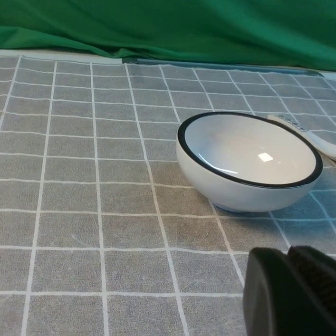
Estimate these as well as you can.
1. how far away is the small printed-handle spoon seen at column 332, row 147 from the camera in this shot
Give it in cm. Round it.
44 cm
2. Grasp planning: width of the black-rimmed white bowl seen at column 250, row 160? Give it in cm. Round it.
11 cm
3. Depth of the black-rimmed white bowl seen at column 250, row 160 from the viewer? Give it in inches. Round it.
15 in
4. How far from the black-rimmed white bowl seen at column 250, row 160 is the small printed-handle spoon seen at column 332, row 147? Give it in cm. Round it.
12 cm
